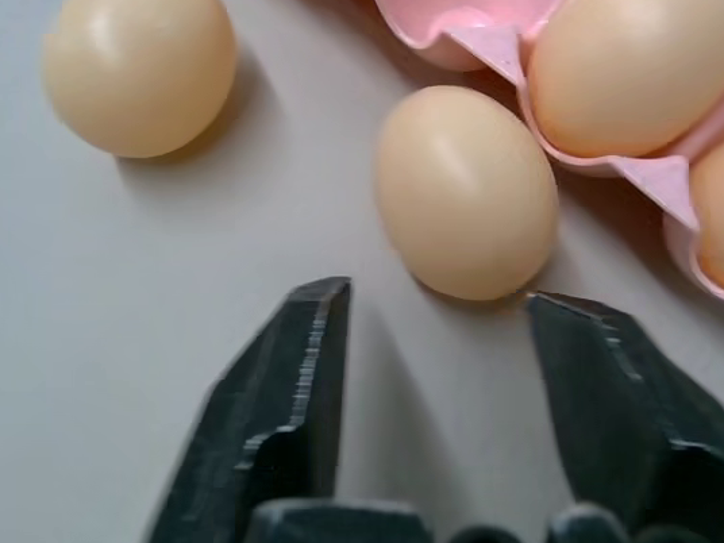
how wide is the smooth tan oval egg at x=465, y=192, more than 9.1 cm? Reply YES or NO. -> NO
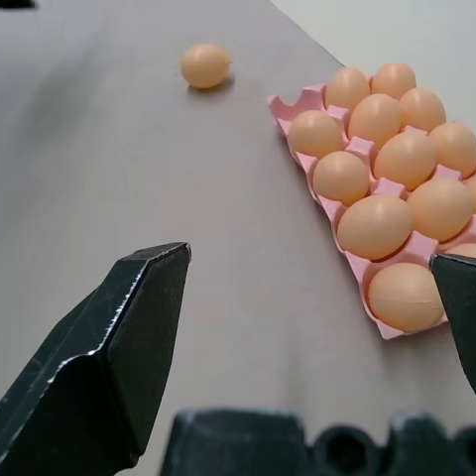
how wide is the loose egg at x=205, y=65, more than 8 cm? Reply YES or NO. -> NO
